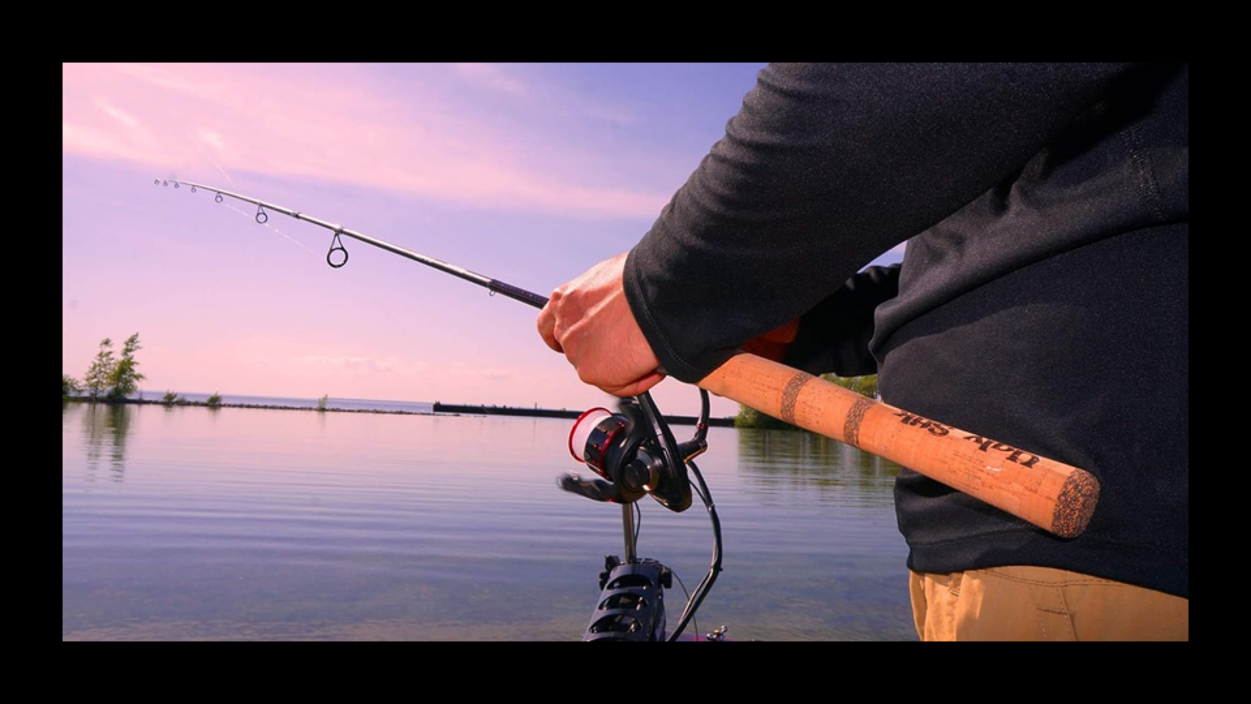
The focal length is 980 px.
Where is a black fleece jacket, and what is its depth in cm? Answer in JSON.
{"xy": [970, 283], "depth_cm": 87.4}
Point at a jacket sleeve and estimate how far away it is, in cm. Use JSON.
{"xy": [832, 189], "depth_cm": 82.4}
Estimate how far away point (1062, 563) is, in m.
0.820
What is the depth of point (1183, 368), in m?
0.780
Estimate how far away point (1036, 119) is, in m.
0.784
